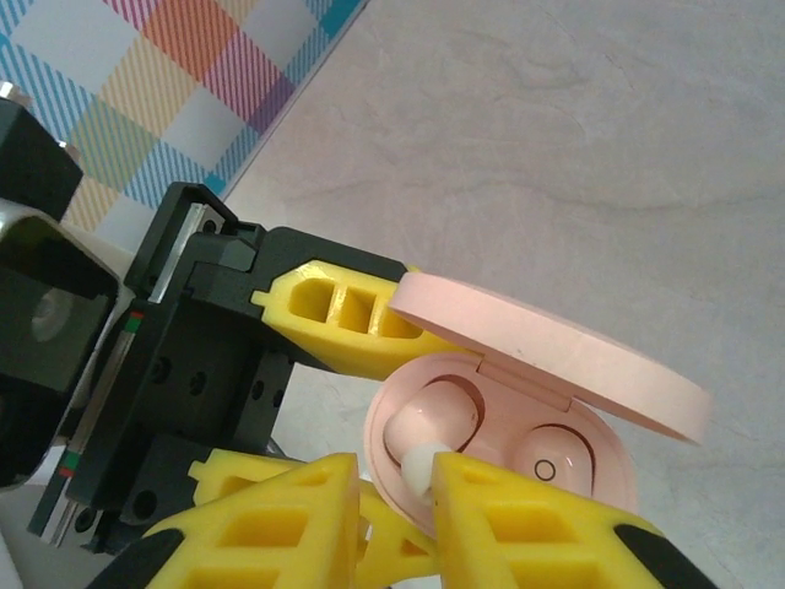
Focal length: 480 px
[request] Identify the earbud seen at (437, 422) and give its position relative to the camera as x, y, z in cm, using the axes x right, y down, z forward.
[reply] (1.1, 2.7, 10.5)
